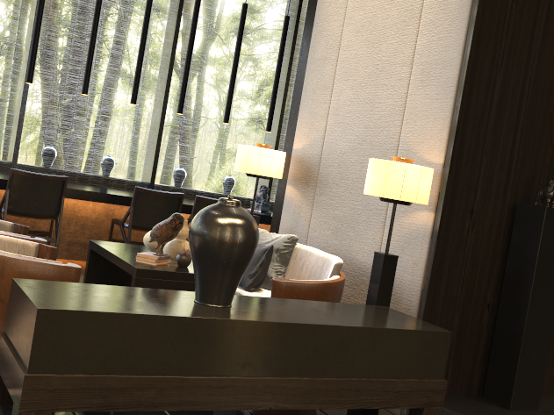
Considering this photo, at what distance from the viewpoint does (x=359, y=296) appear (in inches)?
200

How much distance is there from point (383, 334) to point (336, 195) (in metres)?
2.06

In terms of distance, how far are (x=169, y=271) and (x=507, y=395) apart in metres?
2.08

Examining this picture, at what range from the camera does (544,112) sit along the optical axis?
15.4 ft

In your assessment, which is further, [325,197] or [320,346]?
[325,197]

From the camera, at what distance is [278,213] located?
20.5 feet

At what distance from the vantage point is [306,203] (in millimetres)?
5875

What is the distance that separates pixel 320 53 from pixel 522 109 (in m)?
1.89

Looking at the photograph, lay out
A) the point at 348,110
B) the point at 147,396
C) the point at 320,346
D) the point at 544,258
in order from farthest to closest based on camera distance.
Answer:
the point at 348,110 > the point at 544,258 > the point at 320,346 > the point at 147,396

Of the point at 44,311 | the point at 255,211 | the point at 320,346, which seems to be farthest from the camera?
the point at 255,211

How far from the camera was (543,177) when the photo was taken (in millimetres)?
4739

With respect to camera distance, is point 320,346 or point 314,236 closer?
point 320,346

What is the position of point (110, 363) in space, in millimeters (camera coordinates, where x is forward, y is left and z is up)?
(3002, 627, -592)

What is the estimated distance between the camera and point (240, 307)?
11.5 feet

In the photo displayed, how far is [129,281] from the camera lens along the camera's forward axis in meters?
5.24

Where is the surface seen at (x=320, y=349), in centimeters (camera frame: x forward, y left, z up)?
(341, -19, -63)

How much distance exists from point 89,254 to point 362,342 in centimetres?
227

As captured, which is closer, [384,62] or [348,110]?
[384,62]

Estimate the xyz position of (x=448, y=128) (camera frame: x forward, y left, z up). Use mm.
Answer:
(4495, -1003, 464)

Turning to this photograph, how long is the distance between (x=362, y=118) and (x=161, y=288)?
1.92m

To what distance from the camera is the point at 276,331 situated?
330cm

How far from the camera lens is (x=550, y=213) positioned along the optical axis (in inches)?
173

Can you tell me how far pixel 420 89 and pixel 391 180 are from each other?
0.84 metres
